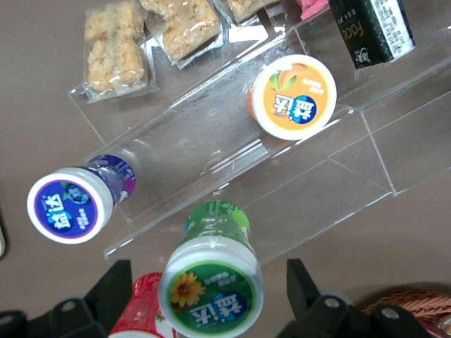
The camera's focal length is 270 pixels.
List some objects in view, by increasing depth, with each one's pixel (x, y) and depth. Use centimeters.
black packet: [373, 32]; 19.5 cm
brown wicker basket: [428, 306]; 34.0 cm
clear acrylic display stand: [189, 142]; 34.9 cm

